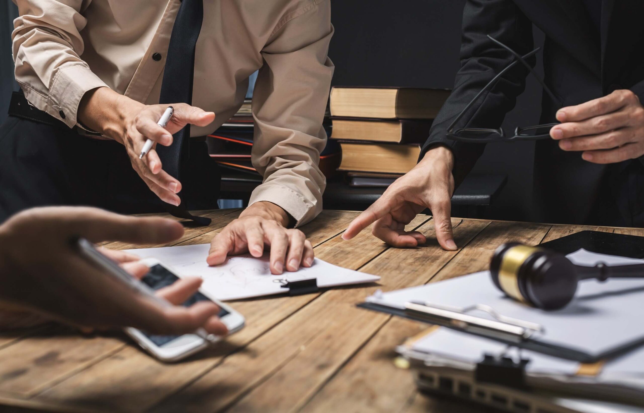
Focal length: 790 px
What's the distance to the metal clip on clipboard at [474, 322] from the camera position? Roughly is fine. approx. 607 mm
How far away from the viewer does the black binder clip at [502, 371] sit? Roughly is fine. approx. 547 mm
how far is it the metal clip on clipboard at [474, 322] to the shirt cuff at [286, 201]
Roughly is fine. approx. 522 mm
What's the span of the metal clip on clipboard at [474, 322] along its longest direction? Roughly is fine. approx. 108 mm
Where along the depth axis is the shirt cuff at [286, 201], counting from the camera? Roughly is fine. approx. 1093 mm
